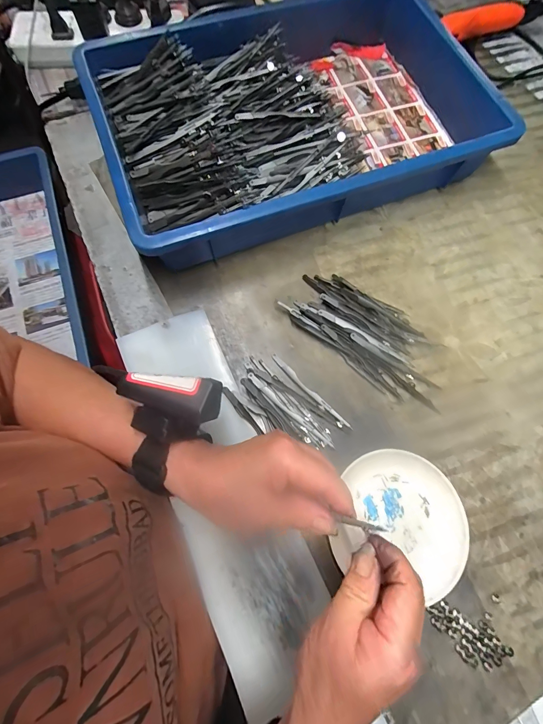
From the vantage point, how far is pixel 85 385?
27.3 centimetres

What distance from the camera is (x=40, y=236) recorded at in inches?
22.32

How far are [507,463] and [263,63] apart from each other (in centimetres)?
51.4

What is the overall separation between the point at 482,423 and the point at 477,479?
53 millimetres

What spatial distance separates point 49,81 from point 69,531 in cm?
59.3

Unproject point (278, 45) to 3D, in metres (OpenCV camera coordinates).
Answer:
(0.009, -0.385, 0.389)

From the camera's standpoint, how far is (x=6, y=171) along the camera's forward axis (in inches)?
21.16

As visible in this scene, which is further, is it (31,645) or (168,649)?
(168,649)

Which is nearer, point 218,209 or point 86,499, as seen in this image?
point 86,499

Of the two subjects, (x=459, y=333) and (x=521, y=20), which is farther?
(x=521, y=20)

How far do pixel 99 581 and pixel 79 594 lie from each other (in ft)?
0.043

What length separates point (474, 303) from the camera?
0.385 meters

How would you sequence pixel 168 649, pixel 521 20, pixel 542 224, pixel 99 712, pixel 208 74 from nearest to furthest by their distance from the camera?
1. pixel 99 712
2. pixel 168 649
3. pixel 208 74
4. pixel 542 224
5. pixel 521 20

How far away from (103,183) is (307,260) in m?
0.263

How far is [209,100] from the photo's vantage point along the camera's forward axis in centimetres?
34.7

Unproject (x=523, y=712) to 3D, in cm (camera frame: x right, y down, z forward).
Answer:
(19.9, 27.3, 29.7)

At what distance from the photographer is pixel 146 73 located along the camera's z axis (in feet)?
1.154

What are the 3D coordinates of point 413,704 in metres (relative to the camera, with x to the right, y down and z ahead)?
(0.113, 0.268, 0.298)

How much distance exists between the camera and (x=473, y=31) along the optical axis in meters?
0.459

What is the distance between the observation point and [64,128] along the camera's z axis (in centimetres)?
42.4

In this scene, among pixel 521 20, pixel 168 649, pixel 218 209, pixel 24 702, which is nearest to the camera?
pixel 24 702

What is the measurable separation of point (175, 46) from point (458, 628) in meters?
0.614

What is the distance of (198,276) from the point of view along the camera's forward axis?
0.386 meters
